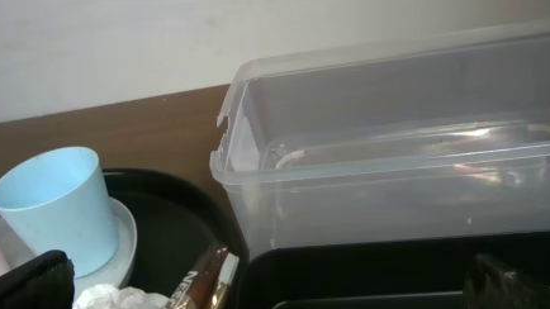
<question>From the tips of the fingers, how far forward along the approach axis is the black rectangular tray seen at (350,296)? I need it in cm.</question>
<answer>The remaining forward travel before the fingers are even with the black rectangular tray seen at (350,296) is 12.9 cm.</answer>
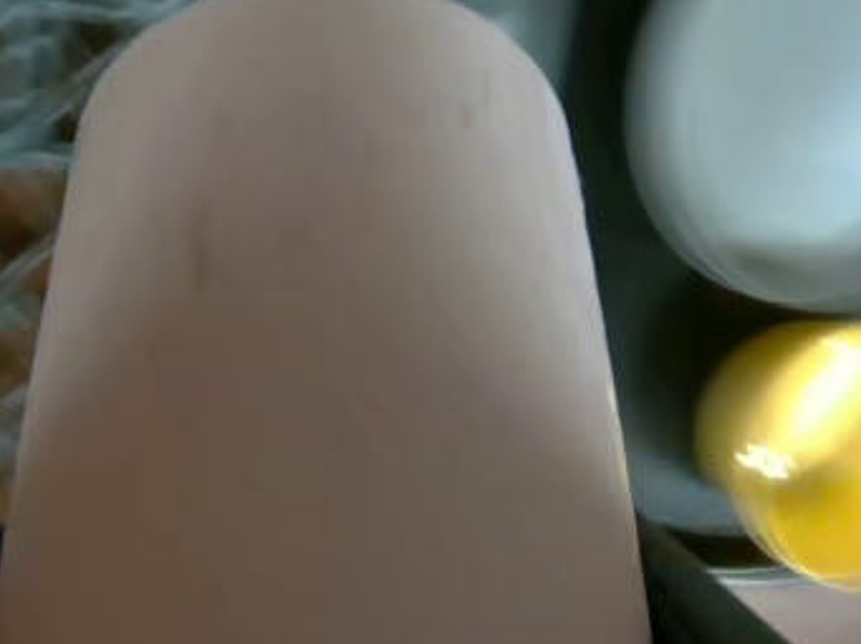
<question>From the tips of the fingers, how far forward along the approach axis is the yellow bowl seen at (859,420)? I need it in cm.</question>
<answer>The remaining forward travel before the fingers are even with the yellow bowl seen at (859,420) is 25.4 cm.</answer>
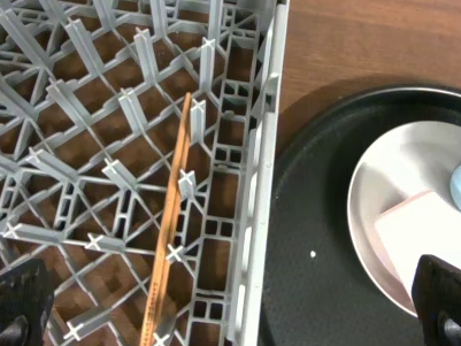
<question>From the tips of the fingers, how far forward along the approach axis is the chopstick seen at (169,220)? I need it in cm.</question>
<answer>The remaining forward travel before the fingers are even with the chopstick seen at (169,220) is 18.2 cm.</answer>
